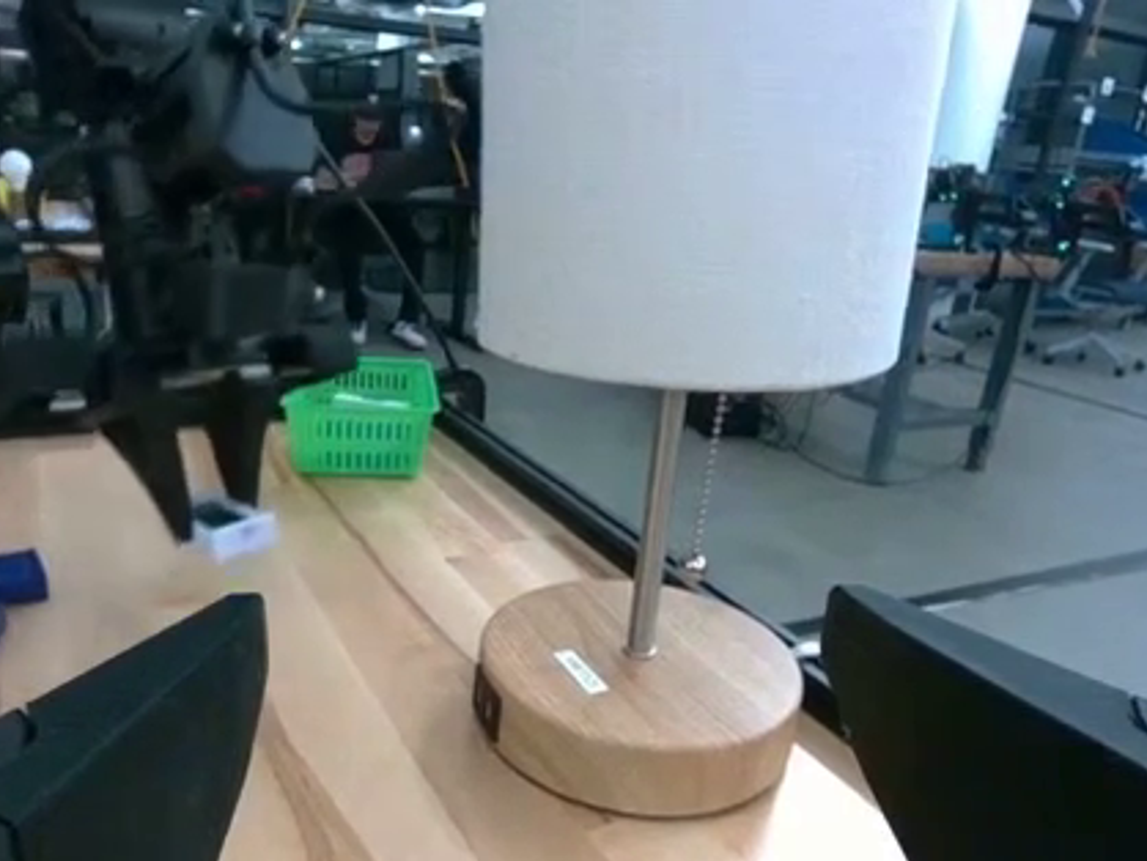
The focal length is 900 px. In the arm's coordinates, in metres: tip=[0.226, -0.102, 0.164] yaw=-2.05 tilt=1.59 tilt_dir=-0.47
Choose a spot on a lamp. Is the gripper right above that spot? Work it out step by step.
Lamp: at (654, 327)
Where the gripper would land: below the picture
Offset right in the picture ≈ 0.040 m
Offset up in the picture ≈ 0.174 m
Picture right, in the arm's axes = (cos(yaw), sin(yaw)) = (cos(-2.05), sin(-2.05)) = (-0.461, -0.887)
Picture up, in the arm's axes = (-sin(yaw), cos(yaw)) = (0.887, -0.461)
Move = offset right * picture right + offset up * picture up = 0.040 * (-0.461, -0.887) + 0.174 * (0.887, -0.461) = (0.136, -0.116) m
Target = tip + move = (0.226, -0.102) + (0.136, -0.116) = (0.362, -0.218) m
Distance to move = sqrt(0.136^2 + (-0.116)^2) = 0.179 m
Lined up (within 0.02 m)? 0.179 >= 0.02, so no
